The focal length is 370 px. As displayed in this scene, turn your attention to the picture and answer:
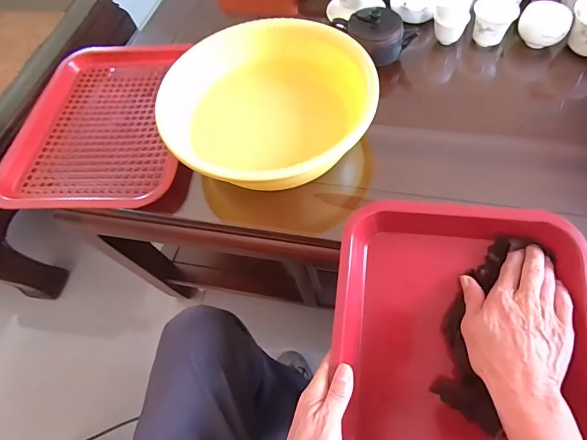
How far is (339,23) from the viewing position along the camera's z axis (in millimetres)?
602

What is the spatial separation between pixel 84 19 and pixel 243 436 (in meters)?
1.02

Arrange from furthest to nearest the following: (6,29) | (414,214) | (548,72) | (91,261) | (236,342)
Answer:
(91,261)
(6,29)
(548,72)
(236,342)
(414,214)

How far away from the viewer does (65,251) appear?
1094mm

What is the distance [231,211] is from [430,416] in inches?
14.87

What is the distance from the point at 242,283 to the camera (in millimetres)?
925

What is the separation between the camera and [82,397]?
3.993 ft

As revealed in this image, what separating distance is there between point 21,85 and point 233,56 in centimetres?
59.6

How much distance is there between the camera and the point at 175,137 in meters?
0.51

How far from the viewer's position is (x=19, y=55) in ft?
3.13

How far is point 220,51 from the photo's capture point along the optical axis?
1.759ft

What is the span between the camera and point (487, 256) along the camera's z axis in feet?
1.42

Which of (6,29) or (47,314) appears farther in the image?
(47,314)

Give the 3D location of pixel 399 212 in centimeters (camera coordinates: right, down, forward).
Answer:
(12.9, -1.0, 43.9)

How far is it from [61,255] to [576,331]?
3.831 feet

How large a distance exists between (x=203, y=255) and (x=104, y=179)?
15.28 inches

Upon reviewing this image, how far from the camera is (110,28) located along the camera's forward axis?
1056mm

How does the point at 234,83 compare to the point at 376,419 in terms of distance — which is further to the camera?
the point at 234,83

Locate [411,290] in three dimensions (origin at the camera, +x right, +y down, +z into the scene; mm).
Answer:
(149, 86, 464)

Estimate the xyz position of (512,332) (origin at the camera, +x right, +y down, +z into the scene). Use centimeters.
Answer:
(21.4, 10.8, 35.5)

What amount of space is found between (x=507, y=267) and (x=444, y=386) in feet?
0.48

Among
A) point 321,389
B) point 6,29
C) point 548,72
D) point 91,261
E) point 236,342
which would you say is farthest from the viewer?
point 91,261

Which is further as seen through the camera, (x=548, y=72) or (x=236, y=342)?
(x=548, y=72)
